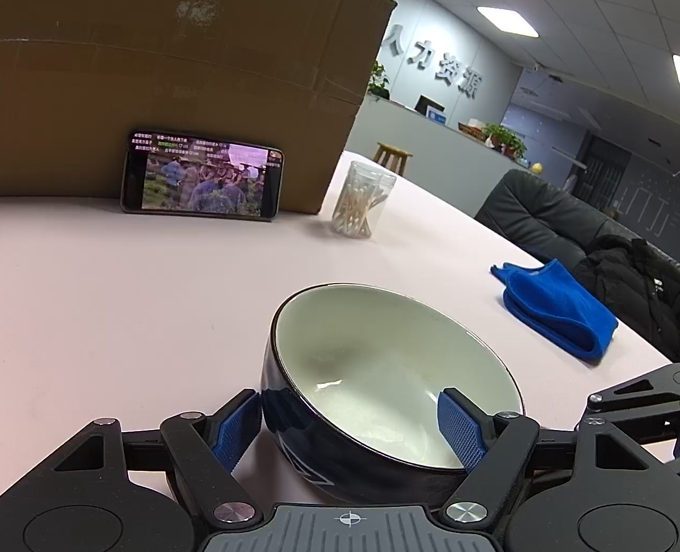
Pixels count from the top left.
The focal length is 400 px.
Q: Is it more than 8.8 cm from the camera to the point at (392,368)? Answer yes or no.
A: Yes.
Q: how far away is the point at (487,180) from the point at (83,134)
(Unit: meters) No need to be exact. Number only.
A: 3.73
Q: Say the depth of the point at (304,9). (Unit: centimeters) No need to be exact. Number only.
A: 32
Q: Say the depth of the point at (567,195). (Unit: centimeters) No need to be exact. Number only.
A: 168
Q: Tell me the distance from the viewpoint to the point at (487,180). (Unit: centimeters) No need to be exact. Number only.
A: 354
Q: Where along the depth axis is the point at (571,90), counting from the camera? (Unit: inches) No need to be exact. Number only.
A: 173
